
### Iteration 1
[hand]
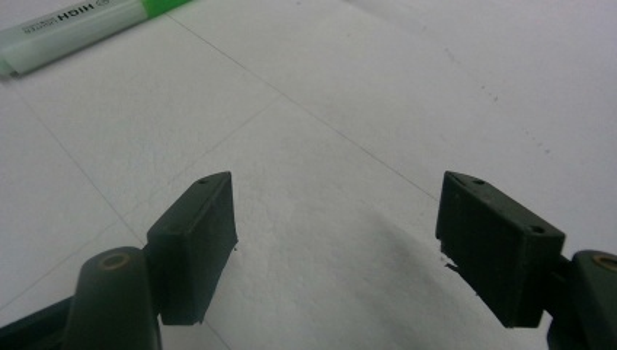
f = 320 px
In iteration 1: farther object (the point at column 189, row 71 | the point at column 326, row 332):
the point at column 189, row 71

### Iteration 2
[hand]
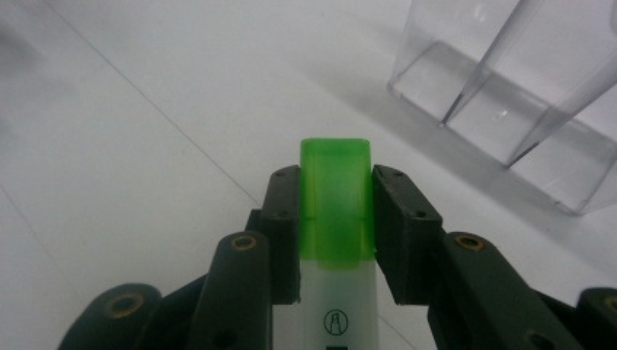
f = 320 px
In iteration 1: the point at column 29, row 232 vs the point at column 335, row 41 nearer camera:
the point at column 29, row 232
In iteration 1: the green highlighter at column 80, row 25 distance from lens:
17.3 cm
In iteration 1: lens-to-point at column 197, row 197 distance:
8.1 cm
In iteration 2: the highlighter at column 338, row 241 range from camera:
8.7 cm
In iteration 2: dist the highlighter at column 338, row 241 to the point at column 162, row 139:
14.5 cm
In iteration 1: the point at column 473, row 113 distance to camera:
16.0 cm
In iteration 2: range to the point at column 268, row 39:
22.0 cm
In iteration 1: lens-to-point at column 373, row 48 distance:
18.3 cm
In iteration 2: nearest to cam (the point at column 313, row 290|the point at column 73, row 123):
the point at column 313, row 290
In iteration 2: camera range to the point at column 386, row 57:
21.1 cm
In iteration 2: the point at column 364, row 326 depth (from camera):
8.1 cm
